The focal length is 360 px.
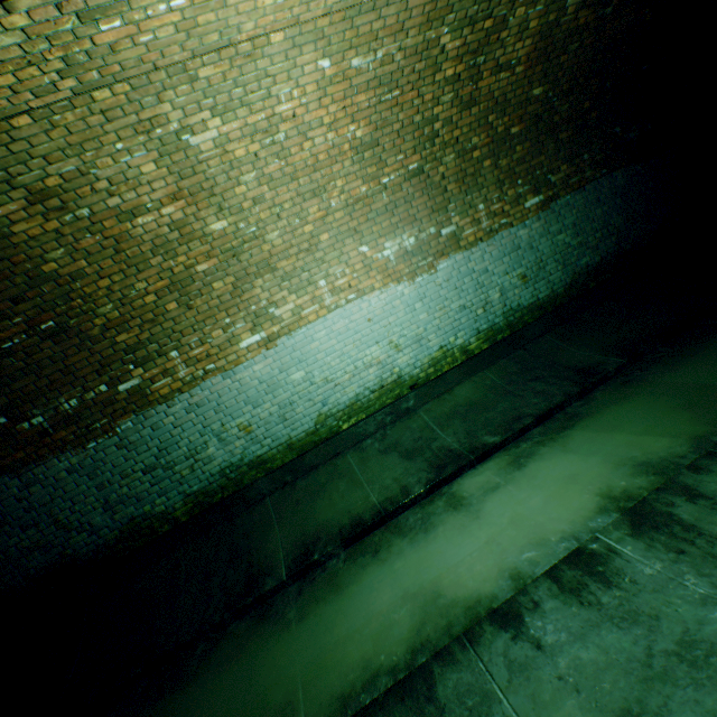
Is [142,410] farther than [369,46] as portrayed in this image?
Yes

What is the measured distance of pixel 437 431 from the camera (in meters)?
5.06

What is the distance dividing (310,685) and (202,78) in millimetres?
5123

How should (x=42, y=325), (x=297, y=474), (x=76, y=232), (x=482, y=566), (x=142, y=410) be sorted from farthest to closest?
(x=297, y=474) → (x=142, y=410) → (x=42, y=325) → (x=76, y=232) → (x=482, y=566)

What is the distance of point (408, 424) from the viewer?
209 inches

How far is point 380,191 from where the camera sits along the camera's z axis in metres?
5.00

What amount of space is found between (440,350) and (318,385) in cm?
202

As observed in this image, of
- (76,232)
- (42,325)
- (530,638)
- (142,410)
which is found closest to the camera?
(530,638)

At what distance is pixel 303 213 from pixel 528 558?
4494 millimetres

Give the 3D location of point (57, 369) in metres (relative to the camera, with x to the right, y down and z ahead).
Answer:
(-3.62, 0.13, 4.32)

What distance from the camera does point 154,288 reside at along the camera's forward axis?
4.39 meters

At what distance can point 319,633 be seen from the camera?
124 inches

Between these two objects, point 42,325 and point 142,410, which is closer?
point 42,325

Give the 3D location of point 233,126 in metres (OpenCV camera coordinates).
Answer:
(-1.29, -2.40, 3.70)

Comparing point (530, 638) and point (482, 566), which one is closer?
point (530, 638)

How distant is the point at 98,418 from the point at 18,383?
0.90m

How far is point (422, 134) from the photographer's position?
15.9 ft

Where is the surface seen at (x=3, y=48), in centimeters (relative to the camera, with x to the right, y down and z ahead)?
(-213, -186, 215)

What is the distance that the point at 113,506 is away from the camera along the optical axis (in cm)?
471

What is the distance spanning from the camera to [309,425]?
17.3 feet

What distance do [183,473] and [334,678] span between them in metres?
3.21

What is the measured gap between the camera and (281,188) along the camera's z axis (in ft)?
14.5

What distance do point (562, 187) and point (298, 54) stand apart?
4.74m
